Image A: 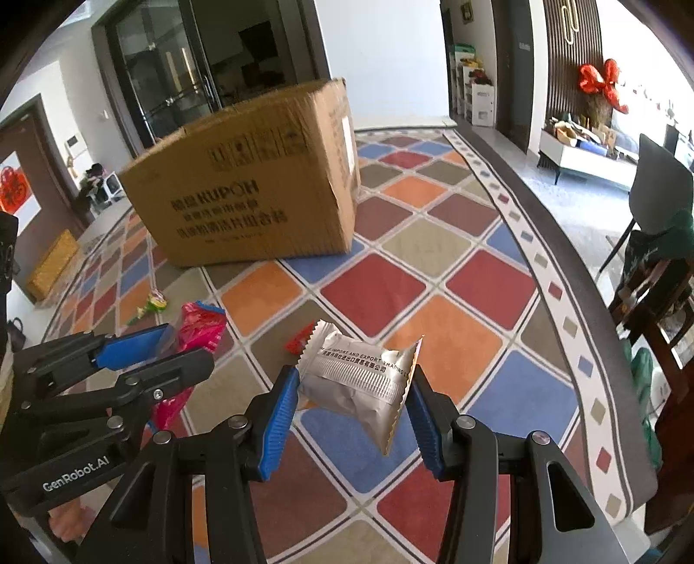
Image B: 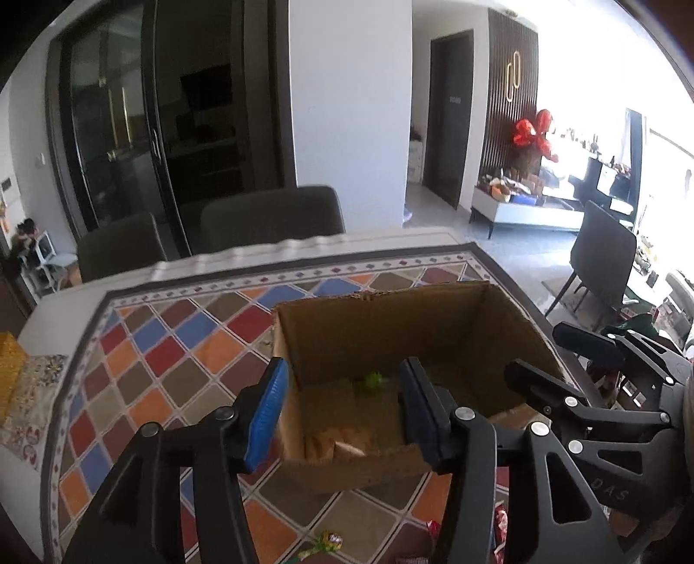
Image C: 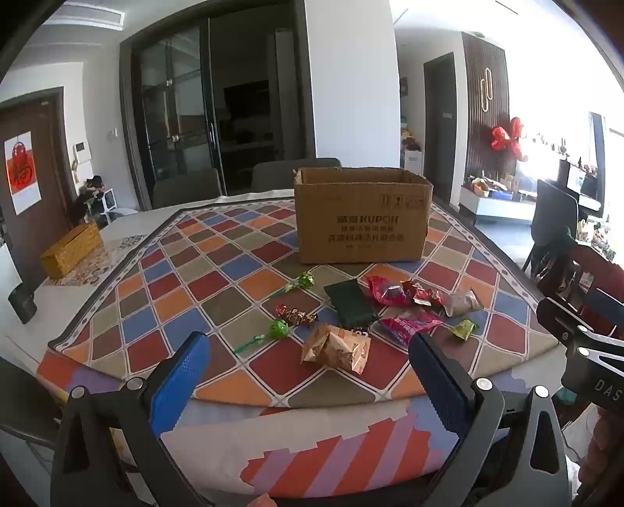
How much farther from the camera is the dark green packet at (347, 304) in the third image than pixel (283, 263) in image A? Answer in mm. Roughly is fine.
60 mm.

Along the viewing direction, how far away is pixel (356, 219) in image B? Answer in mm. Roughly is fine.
1453 mm.

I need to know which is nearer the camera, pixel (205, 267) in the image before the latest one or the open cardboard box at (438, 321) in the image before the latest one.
The open cardboard box at (438, 321) in the image before the latest one.

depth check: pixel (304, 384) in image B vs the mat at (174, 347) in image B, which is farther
The mat at (174, 347) in image B.

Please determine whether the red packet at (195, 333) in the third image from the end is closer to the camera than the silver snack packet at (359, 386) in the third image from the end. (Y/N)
N.

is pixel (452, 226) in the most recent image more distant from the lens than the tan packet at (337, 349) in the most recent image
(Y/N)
Y.

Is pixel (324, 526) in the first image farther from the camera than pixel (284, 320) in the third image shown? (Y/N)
N.

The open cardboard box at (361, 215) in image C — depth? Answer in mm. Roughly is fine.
376 mm.

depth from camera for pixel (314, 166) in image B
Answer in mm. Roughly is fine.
1214 mm.

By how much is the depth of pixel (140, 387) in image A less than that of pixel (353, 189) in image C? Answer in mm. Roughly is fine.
274 mm.

